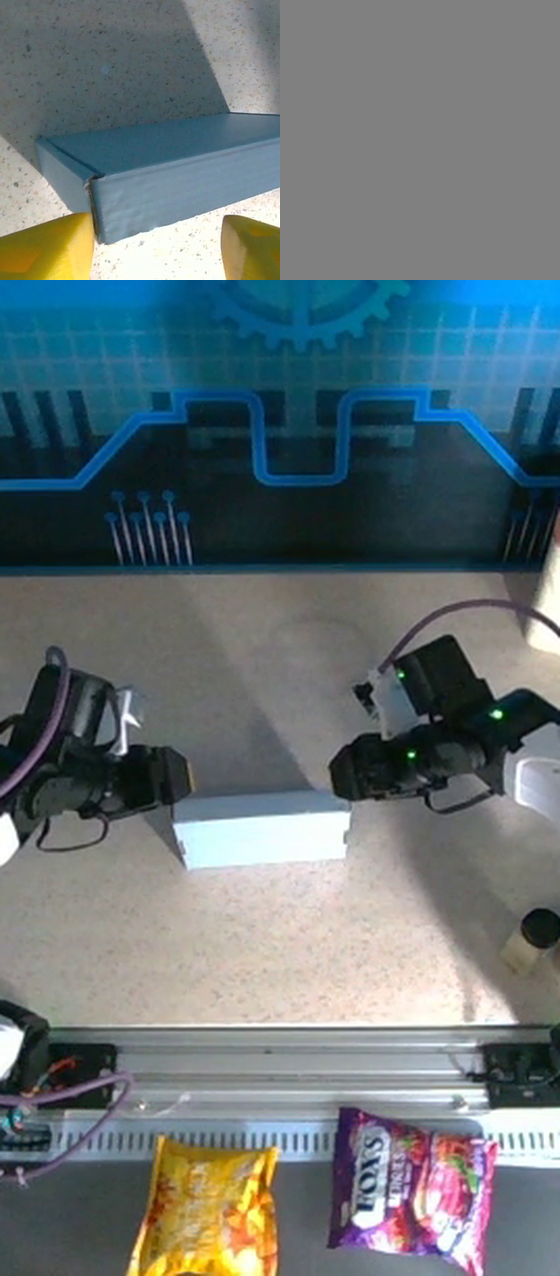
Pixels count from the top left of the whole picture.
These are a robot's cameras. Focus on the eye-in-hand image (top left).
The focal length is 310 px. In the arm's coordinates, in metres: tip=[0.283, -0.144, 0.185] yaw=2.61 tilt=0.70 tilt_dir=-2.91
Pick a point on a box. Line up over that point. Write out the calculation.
Box: pixel (215, 158)
Spot straight below the gripper: (106, 199)
Gap right in the picture ≈ 0.059 m
Gap up in the picture ≈ 0.013 m
Picture right, in the arm's axes = (cos(yaw), sin(yaw)) = (cos(2.61), sin(2.61)) = (-0.862, 0.507)
Picture up, in the arm's axes = (-sin(yaw), cos(yaw)) = (-0.507, -0.862)
Move = gap right × picture right + gap up × picture up = 0.059 × (-0.862, 0.507) + 0.013 × (-0.507, -0.862) = (-0.057, 0.019) m
New position = tip + move = (0.283, -0.144) + (-0.057, 0.019) = (0.226, -0.125) m
Distance to move = √((-0.057)² + 0.019²) = 0.060 m
Lined up already (within 0.02 m)? 0.060 ≥ 0.02, so no
